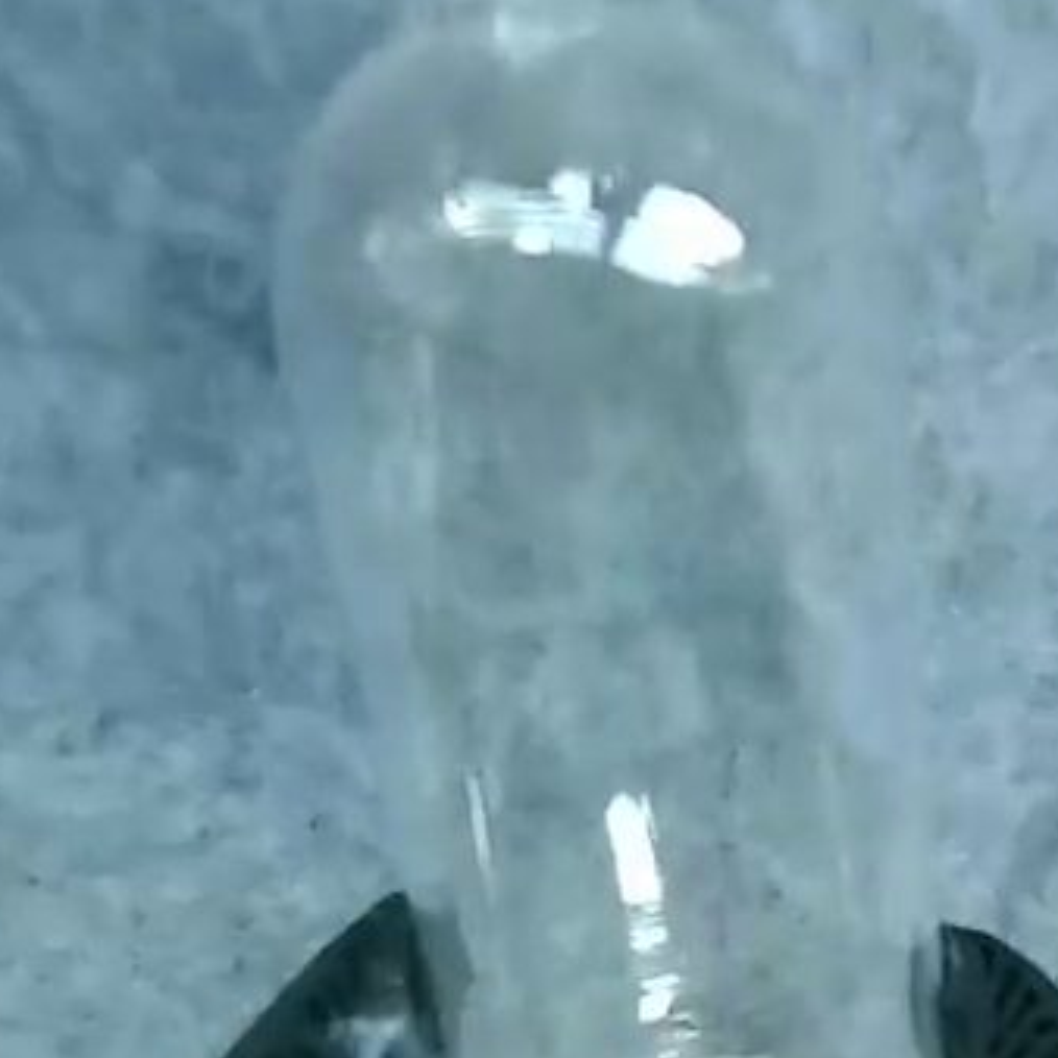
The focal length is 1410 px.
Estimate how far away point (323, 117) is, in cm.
10.9
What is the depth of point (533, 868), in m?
0.12
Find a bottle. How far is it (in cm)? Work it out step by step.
Position in the image: (596, 345)
Edges: (372, 716), (911, 599)
Size in pixels = √((911 - 372)² + (716 - 599)²) = 552 px
True size ≈ 4.9 cm
Depth = focal length × true size / size in pixels = 1410 × 4.9 / 552 = 12.5 cm
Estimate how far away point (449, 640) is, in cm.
12.4
